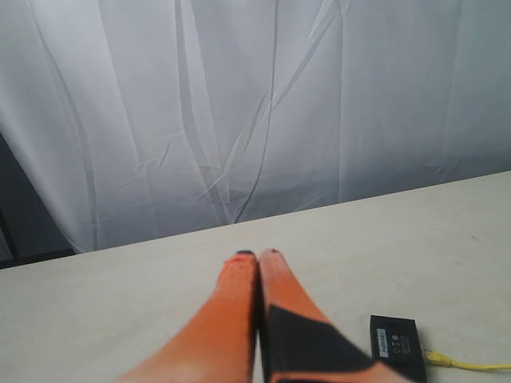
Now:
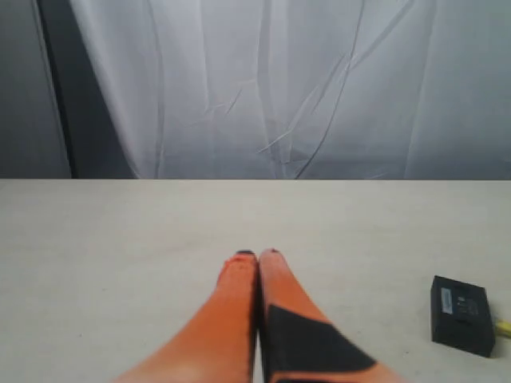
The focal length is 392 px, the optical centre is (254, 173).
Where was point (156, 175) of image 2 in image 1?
[95, 243]
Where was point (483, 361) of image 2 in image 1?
out of view
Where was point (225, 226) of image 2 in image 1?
[172, 294]
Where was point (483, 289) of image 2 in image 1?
[413, 321]
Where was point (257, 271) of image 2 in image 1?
on the gripper
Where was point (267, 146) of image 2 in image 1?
[206, 191]
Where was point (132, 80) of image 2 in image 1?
[53, 153]
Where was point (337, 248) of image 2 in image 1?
hidden
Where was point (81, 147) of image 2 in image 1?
[15, 213]
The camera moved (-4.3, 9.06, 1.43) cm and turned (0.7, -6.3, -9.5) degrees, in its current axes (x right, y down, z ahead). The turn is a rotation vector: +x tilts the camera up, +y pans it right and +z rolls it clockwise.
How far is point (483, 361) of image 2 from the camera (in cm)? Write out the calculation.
Match in image 1: out of view, so can't triangulate
Estimated depth ~ 38.2 cm
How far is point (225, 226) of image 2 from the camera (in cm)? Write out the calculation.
Match in image 1: (172, 294)
Lens distortion: small
Without the rotation = (172, 294) rotated by (-0.7, 6.3, 9.5) degrees = (197, 285)
Disparity in y = 285 - 226 = 59 px
Pixels from centre = 285 - 173 = 112 px
Depth = (focal length * move down - pixels from centre * move ahead) / disparity = (392 * 9.06 - 112 * 1.43) / 59 = (3551.52 - 160.16) / 59 = 3391.36 / 59 = 57.5 cm
